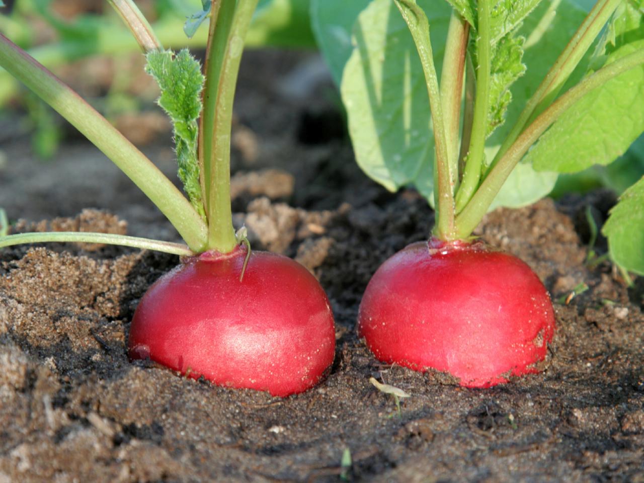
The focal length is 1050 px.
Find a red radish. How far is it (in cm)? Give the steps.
Pixel: (239, 323)
Opposite edges: (137, 312), (333, 333)
Apparent size = √((333 − 137)² + (333 − 312)²) = 197 px
Real size ≈ 3.2 cm
Depth = focal length × real size / apparent size = 1050 × 3.2 / 197 = 17.1 cm
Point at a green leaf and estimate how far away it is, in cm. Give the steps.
Pixel: (181, 110)
Opposite edges: (171, 52), (202, 216)
Apparent size = √((202 − 171)² + (216 − 52)²) = 167 px
Real size ≈ 2.6 cm
Depth = focal length × real size / apparent size = 1050 × 2.6 / 167 = 16.3 cm
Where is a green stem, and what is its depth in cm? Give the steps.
Pixel: (453, 88)
Opposite edges: (452, 190), (456, 11)
Apparent size = √((456 − 452)² + (190 − 11)²) = 179 px
Real size ≈ 3.0 cm
Depth = focal length × real size / apparent size = 1050 × 3.0 / 179 = 17.6 cm
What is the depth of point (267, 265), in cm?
17.2
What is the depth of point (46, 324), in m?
0.173
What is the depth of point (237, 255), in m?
0.174
